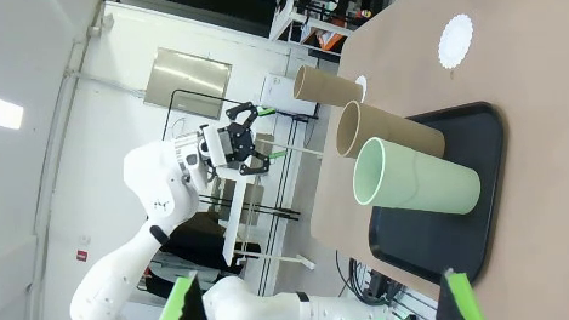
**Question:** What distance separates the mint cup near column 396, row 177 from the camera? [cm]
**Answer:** It's about 51.0 cm away.

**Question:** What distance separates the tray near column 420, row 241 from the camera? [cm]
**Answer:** It's about 67.9 cm away.

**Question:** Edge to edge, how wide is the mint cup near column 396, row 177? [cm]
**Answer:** Probably around 7.1 cm.

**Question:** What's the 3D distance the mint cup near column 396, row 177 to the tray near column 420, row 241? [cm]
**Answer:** Straight line: 21.9 cm.

